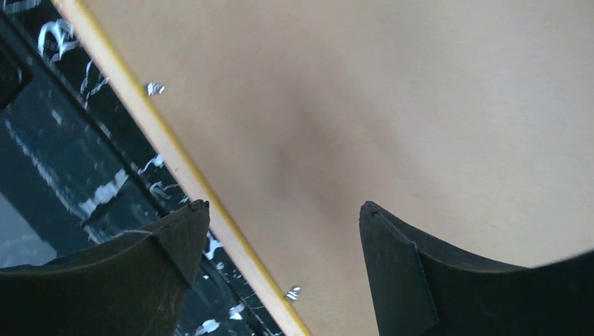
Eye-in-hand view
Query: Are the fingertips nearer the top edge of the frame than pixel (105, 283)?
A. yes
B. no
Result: A. yes
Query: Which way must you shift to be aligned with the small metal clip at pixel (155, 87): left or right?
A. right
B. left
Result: B. left
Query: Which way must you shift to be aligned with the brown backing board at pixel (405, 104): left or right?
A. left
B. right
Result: B. right
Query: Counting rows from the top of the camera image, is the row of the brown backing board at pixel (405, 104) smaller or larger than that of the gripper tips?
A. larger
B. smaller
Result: B. smaller
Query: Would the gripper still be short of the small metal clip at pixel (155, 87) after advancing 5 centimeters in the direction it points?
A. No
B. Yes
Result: B. Yes
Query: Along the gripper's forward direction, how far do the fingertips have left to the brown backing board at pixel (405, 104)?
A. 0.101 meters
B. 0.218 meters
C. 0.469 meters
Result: A. 0.101 meters
